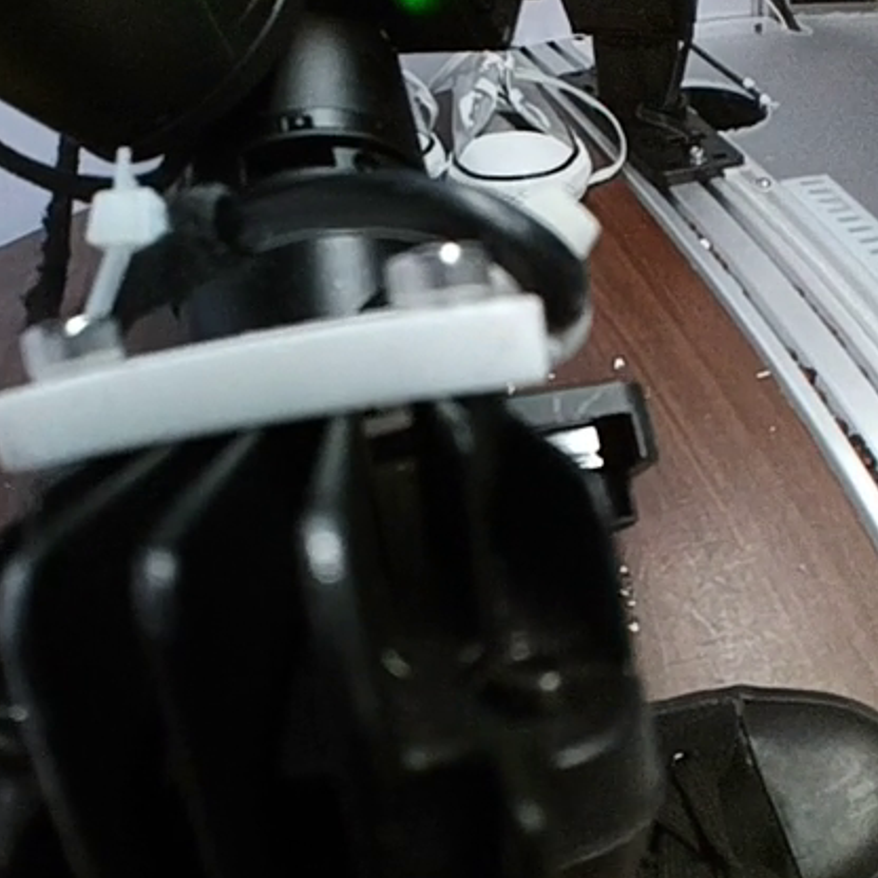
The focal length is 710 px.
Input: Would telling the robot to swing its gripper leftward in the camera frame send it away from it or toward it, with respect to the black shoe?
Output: Away from it
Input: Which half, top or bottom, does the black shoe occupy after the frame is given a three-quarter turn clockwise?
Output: Top
